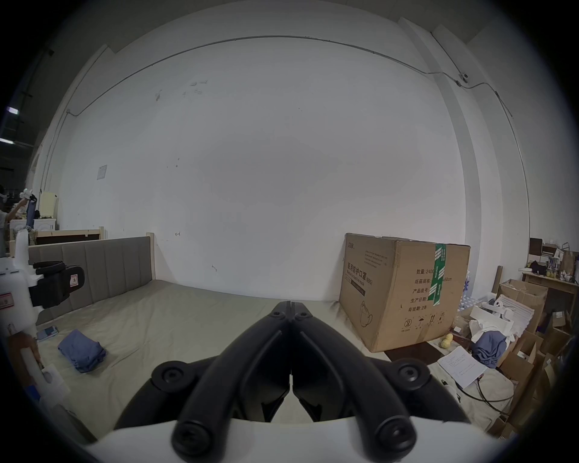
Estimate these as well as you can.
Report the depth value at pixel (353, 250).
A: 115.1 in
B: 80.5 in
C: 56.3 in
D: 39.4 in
D

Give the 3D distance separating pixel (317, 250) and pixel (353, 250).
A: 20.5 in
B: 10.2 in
B

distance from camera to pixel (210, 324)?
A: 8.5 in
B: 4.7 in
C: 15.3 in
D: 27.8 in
D

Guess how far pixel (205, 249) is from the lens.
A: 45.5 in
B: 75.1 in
A

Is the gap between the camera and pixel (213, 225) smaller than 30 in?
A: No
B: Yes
A

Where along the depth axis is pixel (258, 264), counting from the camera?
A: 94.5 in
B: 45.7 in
B

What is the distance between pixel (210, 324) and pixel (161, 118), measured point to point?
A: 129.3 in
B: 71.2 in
B

